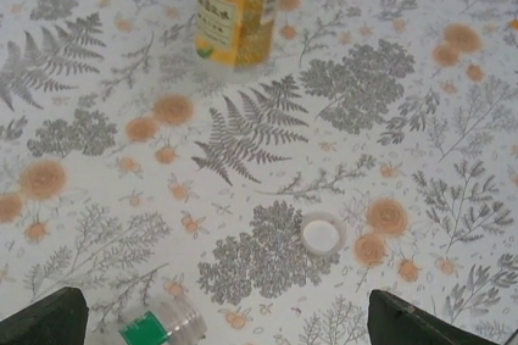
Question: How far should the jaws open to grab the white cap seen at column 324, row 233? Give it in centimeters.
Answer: 4.1 cm

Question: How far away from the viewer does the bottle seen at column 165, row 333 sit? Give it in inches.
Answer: 13.4 in

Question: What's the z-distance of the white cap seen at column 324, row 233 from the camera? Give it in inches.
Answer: 17.4 in

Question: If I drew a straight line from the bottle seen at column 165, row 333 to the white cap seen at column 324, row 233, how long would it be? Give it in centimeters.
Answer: 18.4 cm

